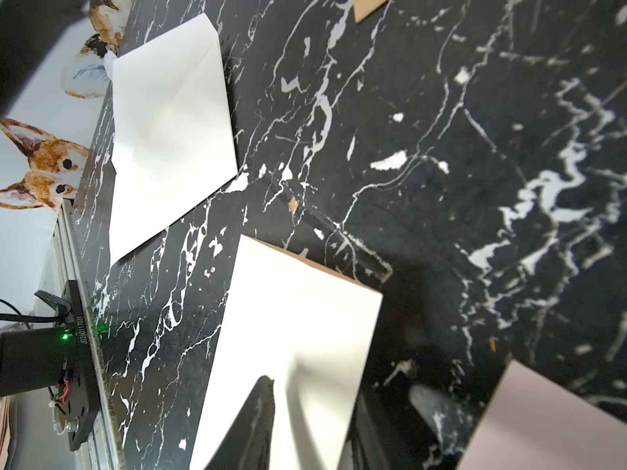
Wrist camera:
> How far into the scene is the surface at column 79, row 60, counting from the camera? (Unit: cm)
42.3
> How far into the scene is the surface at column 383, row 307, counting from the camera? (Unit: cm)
10.2
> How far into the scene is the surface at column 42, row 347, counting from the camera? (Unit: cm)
28.3
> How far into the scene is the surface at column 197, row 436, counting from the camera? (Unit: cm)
15.3
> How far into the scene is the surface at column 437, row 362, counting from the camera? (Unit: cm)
8.9
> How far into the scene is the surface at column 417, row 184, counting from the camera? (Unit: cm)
10.1
